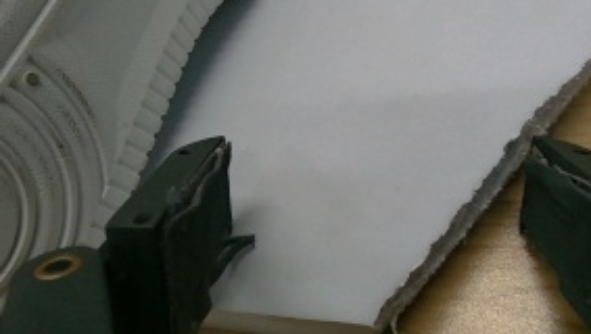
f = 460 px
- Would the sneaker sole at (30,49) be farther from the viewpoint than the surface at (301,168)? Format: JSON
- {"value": false}
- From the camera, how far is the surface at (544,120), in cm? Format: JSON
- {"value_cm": 10.0}
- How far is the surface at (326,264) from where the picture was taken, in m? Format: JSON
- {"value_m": 0.097}
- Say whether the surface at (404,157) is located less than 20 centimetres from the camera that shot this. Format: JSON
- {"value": true}
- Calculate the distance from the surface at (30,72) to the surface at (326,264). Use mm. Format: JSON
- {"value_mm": 72}
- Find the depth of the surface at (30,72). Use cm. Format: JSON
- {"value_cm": 9.4}
